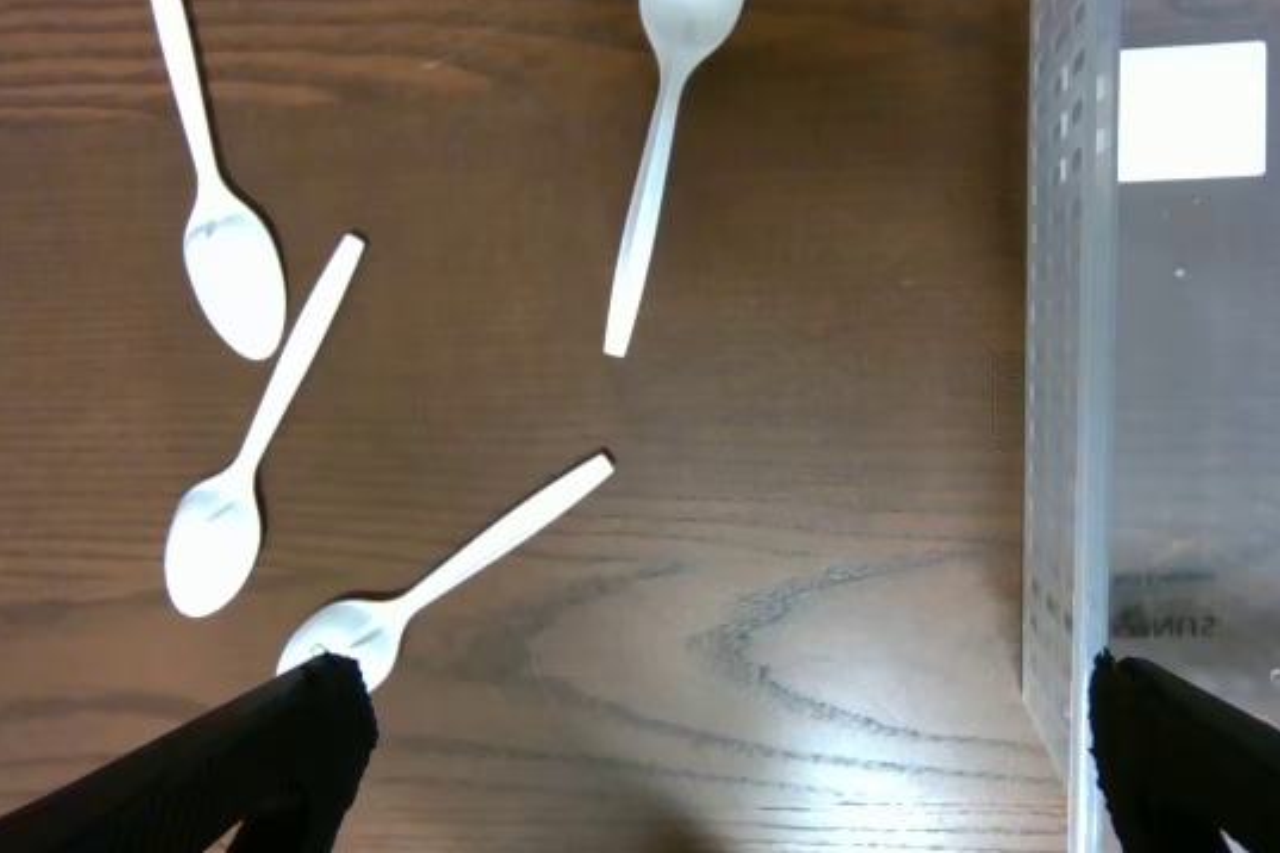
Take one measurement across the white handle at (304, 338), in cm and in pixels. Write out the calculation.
Actual size ≈ 10.4 cm
Opposite edges: (240, 468), (356, 236)
Size in the image = √((356 - 240)² + (468 - 236)²) = 259 px
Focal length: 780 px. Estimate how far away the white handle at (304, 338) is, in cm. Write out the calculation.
Depth = focal length · actual size / size in the image = 780 · 10.4 / 259 = 31.3 cm
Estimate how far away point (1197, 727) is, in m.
0.073
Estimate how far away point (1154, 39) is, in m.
0.265
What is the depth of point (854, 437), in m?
0.286
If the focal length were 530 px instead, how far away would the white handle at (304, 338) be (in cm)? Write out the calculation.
Depth = focal length · actual size / size in the image = 530 · 10.4 / 259 = 21.3 cm
